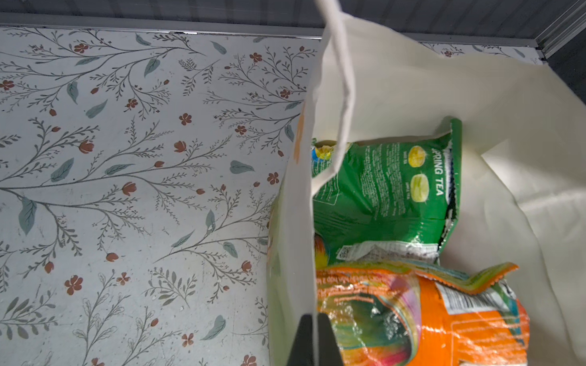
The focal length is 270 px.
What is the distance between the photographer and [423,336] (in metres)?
0.120

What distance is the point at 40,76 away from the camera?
0.370 meters

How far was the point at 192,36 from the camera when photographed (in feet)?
1.396

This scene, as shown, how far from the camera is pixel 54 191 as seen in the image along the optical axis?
326 millimetres

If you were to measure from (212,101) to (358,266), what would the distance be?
33.3cm

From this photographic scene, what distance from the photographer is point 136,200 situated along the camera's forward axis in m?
0.334

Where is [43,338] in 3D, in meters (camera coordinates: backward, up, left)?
(-0.281, -0.140, 0.239)

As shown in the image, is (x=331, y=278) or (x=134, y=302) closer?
(x=331, y=278)

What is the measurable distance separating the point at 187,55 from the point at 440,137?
0.382 metres

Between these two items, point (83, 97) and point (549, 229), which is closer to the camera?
point (549, 229)

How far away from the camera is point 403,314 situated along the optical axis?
121 millimetres

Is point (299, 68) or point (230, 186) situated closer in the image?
point (230, 186)

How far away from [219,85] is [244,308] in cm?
28.8

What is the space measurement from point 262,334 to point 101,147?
0.286 meters

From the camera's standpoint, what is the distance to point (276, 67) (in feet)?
1.402

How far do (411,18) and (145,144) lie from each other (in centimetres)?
50.9

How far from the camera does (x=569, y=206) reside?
0.140 meters

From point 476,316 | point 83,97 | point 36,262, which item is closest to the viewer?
point 476,316

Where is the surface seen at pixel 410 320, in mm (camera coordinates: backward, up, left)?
(-121, -59, -55)

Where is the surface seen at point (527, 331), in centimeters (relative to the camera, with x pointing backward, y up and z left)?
(-12.1, -6.7, -11.3)

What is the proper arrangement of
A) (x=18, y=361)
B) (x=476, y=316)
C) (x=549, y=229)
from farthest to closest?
(x=18, y=361) > (x=549, y=229) > (x=476, y=316)

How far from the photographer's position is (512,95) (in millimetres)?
134

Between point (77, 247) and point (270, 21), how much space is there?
0.423m
